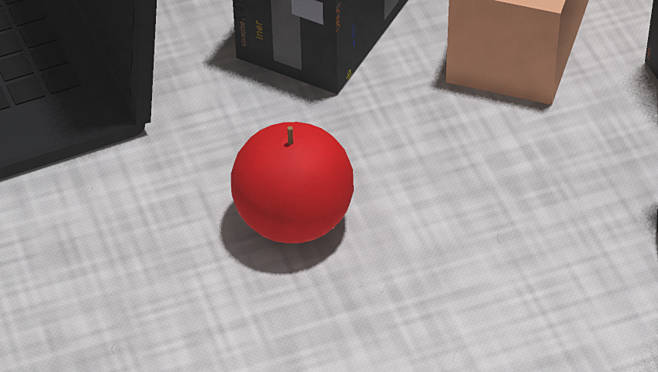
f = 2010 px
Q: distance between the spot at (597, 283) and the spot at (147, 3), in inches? 10.1 inches
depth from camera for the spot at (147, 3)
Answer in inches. 38.3 inches
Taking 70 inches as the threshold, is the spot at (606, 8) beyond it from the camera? no
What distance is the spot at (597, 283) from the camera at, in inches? 38.0 inches
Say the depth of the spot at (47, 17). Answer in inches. 42.6 inches
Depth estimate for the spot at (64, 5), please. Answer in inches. 42.8 inches
